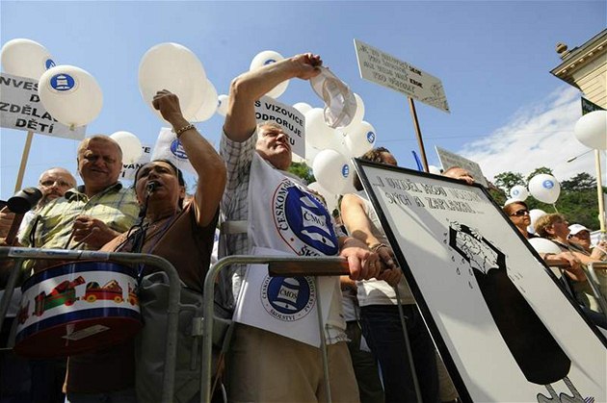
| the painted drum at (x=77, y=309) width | 1.0 ft. |
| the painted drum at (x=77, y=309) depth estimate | 4.2 ft. |
